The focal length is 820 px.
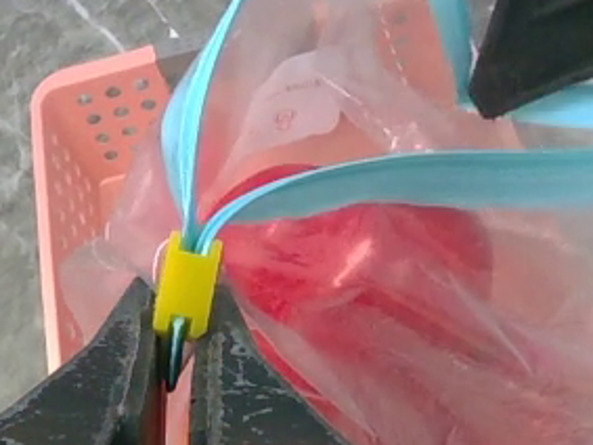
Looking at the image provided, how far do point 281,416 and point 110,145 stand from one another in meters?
0.37

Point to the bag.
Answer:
(560, 301)

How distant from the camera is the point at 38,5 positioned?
21.09 inches

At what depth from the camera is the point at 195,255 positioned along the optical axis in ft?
0.40

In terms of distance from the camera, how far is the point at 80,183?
16.47 inches

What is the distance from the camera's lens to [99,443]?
7.3cm

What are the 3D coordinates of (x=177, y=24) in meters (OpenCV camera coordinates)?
(-0.077, -0.126, 0.516)

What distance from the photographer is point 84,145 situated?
425 millimetres

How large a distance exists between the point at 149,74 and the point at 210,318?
0.30 metres

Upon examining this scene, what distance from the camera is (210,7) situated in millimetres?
520

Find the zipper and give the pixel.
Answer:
[392,189]

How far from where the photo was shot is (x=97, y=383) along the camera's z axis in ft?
0.30

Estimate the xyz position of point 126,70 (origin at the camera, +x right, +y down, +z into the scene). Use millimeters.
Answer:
(-83, -74, 393)

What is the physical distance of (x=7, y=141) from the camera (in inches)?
19.01
